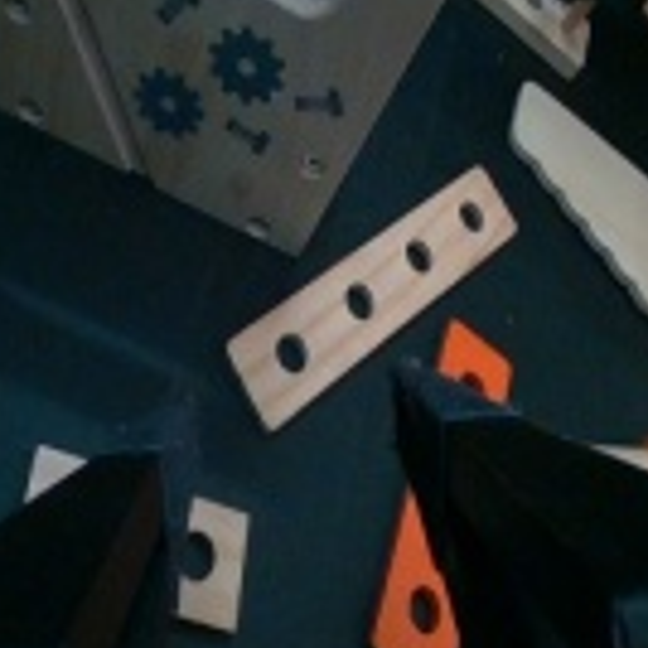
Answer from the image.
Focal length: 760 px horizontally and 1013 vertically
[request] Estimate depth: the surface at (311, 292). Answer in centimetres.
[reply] around 23.6 centimetres
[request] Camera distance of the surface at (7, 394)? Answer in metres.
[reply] around 0.194 metres
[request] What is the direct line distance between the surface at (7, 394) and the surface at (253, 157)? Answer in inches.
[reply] around 3.2 inches
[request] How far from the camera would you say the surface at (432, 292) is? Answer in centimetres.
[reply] around 25.6 centimetres
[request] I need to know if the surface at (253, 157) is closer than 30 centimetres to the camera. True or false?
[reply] true
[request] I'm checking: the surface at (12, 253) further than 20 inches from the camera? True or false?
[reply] false
